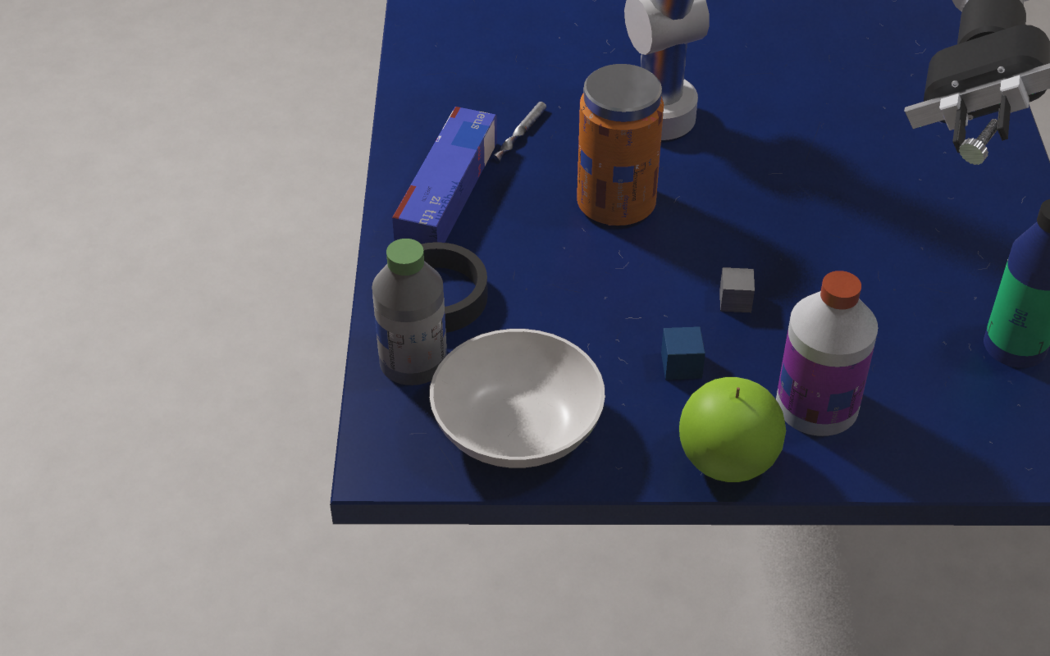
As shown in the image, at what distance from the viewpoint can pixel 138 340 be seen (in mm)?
2612

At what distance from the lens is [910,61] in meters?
1.641

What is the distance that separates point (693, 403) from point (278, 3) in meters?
2.315

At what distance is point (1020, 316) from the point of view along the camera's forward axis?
4.245 feet

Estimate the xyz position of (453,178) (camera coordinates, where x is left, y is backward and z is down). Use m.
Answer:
(0.067, -1.451, -0.141)

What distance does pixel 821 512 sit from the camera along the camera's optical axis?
4.065 feet

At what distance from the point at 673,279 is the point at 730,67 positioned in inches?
13.06

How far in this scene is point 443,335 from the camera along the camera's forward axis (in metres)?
1.304

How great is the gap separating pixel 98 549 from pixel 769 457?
4.590 feet

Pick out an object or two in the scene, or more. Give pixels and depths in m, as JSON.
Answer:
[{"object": "block", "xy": [737, 289], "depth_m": 1.361}, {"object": "bottle", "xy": [827, 357], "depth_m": 1.214}]

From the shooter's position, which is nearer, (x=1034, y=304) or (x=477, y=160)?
(x=1034, y=304)

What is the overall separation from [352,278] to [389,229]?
1.272m

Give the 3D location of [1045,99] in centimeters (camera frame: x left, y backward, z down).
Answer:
(-103.5, -307.2, -45.4)

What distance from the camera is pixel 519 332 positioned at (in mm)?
1305

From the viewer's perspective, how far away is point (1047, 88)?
1.102 metres

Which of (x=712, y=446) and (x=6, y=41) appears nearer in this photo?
(x=712, y=446)

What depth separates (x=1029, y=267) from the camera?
1259 millimetres

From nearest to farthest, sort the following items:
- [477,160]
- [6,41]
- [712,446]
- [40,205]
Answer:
[712,446] < [477,160] < [40,205] < [6,41]
